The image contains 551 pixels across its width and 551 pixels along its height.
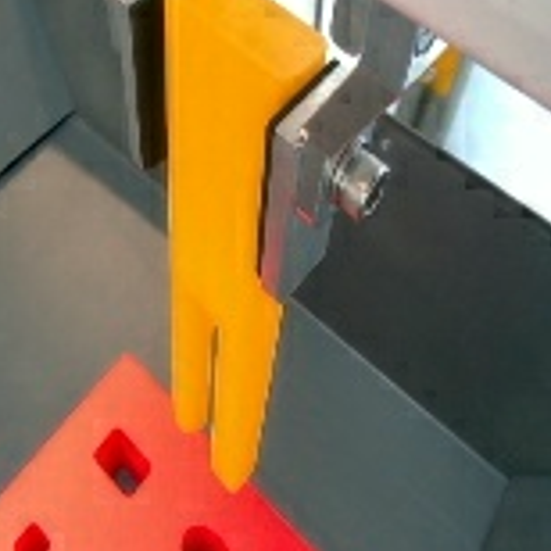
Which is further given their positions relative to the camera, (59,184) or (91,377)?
(59,184)

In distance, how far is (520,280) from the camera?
40.7 cm

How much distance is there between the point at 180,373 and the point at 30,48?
45.6 cm

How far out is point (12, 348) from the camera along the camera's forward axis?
0.448 m

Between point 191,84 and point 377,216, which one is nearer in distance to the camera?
point 191,84

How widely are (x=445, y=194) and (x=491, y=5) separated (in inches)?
13.94

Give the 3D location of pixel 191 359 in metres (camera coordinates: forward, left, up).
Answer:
(0.198, 0.030, -0.023)

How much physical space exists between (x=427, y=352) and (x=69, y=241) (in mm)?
324

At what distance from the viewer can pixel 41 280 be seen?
48.4 cm

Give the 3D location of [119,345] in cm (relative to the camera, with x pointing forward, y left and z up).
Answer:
(46.6, 13.3, -4.5)

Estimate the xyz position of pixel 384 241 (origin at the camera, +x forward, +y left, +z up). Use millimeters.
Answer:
(447, -82, 19)

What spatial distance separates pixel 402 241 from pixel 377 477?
139 mm

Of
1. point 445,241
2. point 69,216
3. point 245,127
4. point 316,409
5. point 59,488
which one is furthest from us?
point 69,216

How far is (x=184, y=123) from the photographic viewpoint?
0.140m

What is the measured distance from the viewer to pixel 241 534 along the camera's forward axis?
0.358m

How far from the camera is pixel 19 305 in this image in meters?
0.468

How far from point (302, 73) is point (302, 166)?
15 millimetres

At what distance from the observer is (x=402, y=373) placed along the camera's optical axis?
1.587ft

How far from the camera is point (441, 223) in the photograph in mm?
419

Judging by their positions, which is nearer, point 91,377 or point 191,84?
point 191,84

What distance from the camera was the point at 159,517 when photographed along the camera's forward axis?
0.353 m

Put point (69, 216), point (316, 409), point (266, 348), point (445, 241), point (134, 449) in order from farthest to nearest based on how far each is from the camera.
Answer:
1. point (69, 216)
2. point (316, 409)
3. point (445, 241)
4. point (134, 449)
5. point (266, 348)

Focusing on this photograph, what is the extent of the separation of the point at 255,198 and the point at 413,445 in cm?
37.0
